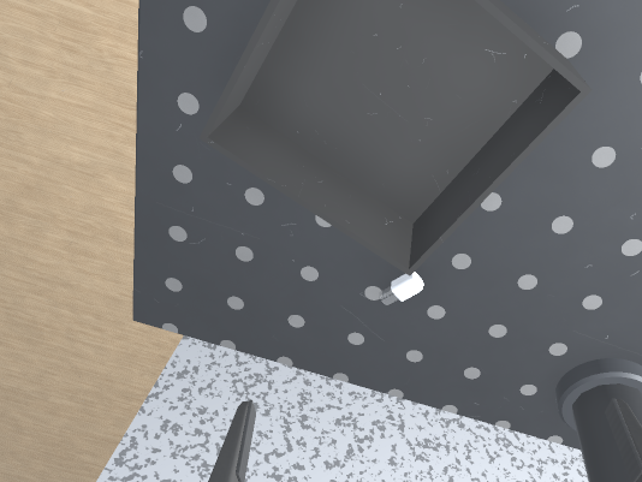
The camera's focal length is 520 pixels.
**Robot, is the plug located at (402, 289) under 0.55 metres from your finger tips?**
Yes

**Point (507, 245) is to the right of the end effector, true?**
Yes

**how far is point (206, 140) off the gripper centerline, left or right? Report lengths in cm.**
Left by 11.6 centimetres

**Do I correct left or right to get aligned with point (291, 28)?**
Left

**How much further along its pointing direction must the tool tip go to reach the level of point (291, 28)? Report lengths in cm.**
28.0 centimetres

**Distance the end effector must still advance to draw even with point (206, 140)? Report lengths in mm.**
216 millimetres

